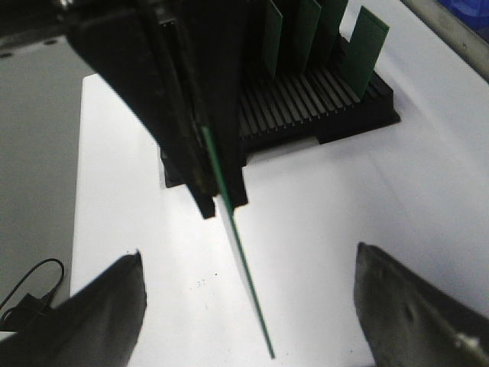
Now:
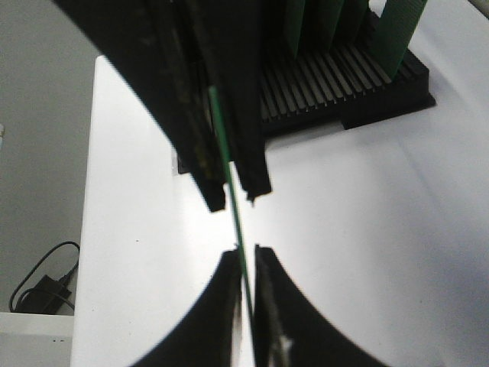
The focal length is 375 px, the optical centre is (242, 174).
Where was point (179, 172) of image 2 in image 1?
[167, 186]
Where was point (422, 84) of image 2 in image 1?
[388, 103]
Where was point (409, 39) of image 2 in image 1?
[374, 63]
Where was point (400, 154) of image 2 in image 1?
[370, 166]
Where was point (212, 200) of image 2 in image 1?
[205, 205]
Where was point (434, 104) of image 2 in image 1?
[399, 120]
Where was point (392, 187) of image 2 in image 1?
[363, 196]
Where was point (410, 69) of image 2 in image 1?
[376, 89]
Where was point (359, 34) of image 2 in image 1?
[331, 57]
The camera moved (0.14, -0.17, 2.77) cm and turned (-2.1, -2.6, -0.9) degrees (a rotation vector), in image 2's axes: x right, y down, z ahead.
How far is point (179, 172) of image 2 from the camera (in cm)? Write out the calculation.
In image 1: (167, 186)
Lens distortion: small
Corrected for the turn = (167, 186) rotated by (2.1, 2.6, 0.9) degrees = (185, 171)
Parallax in x = 185 - 179 = 6 px, too small to triangulate
Depth by eye ≈ 38.8 cm
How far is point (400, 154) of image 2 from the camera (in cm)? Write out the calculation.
In image 1: (370, 166)
Lens distortion: small
Corrected for the turn = (370, 166) rotated by (2.1, 2.6, 0.9) degrees = (390, 154)
Parallax in x = 390 - 400 = -10 px
Pixels from centre = 390 - 242 = 148 px
Depth = (focal length · move right - pixels from centre · move ahead) / parallax = (375 · 0.14 - 148 · 2.77) / (-10) = (52.5 - 409.96) / (-10) = -357.46 / (-10) = 35.7 cm
